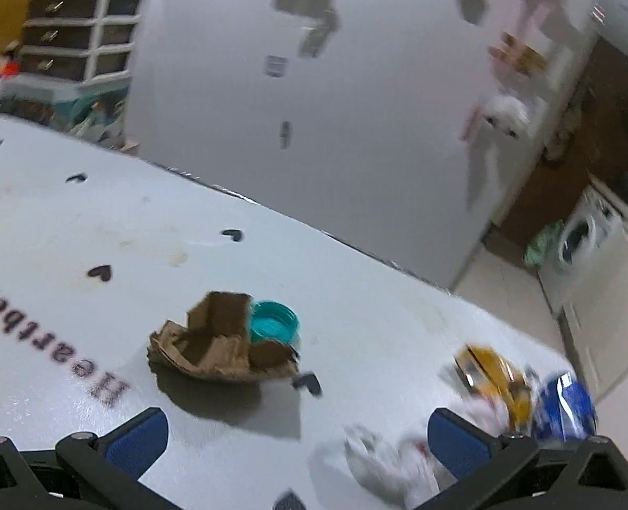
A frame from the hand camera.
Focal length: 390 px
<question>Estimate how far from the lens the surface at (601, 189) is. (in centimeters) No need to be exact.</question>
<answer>222 cm.</answer>
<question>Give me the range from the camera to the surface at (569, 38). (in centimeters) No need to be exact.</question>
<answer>69 cm.</answer>
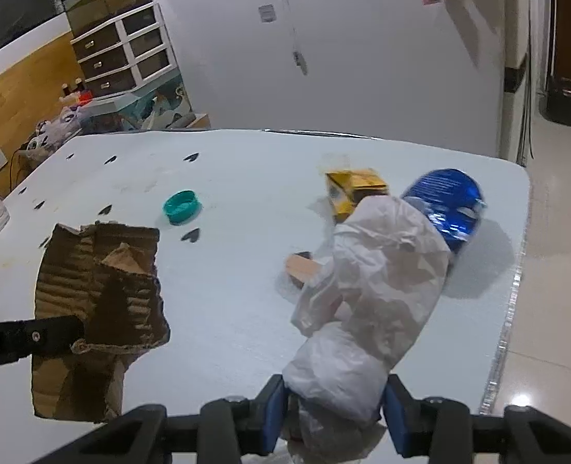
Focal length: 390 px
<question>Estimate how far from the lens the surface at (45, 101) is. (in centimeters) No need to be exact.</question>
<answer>142 cm.</answer>
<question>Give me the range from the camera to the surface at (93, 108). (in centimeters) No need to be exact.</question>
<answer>131 cm.</answer>
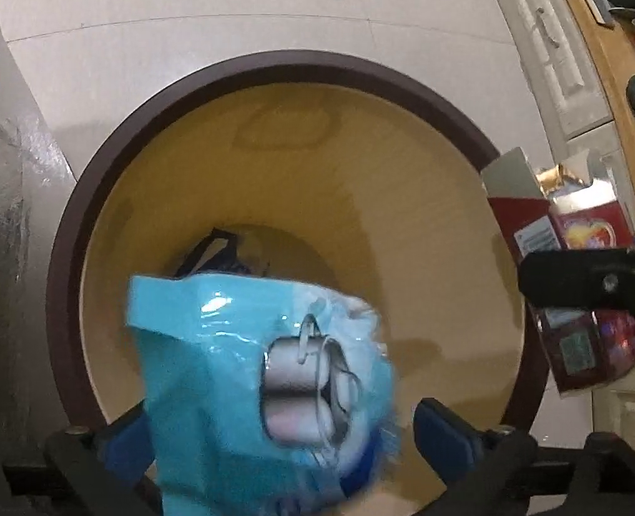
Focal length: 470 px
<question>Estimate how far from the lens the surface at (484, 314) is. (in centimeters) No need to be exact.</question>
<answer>27 cm.</answer>
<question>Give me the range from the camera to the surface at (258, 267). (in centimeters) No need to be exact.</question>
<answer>43 cm.</answer>
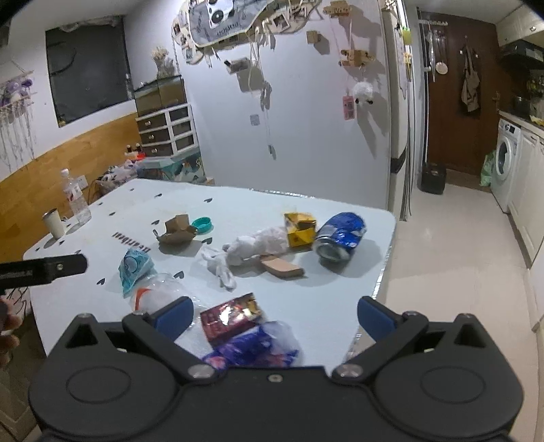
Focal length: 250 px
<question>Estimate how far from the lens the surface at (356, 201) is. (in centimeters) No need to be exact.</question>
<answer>116 cm.</answer>
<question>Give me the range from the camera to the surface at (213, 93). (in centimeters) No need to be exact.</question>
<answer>123 cm.</answer>
